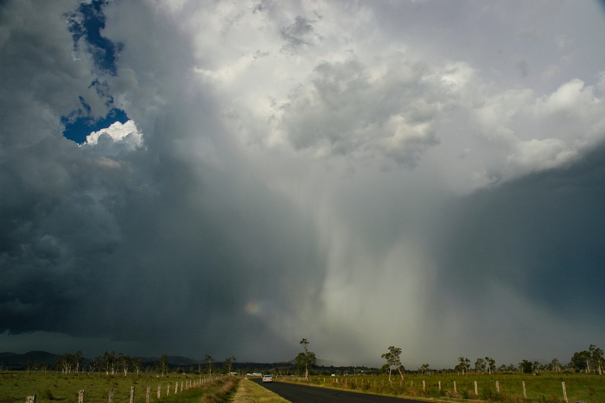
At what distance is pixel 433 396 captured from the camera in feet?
104

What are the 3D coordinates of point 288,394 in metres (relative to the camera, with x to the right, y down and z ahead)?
(-1.52, 20.32, 36.38)

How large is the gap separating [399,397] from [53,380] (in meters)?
83.1

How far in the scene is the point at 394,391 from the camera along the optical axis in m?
36.8

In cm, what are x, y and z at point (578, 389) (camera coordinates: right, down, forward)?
(3756, 2560, 4694)

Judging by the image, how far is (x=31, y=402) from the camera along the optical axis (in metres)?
9.31

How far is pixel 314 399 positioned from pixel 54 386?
5402 centimetres

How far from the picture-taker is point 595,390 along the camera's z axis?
43844 millimetres

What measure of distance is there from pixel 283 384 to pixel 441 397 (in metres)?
49.9

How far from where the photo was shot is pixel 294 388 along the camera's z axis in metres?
50.8

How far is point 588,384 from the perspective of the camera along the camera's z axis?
55.2 m

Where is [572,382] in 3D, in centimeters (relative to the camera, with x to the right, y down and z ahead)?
(4788, 3205, 6106)

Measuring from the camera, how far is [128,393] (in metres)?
46.6

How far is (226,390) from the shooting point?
131 feet

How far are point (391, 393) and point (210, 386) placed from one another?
21389 millimetres

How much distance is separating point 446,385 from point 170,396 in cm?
4519

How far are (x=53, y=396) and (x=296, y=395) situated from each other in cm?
2979

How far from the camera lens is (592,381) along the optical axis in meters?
65.1
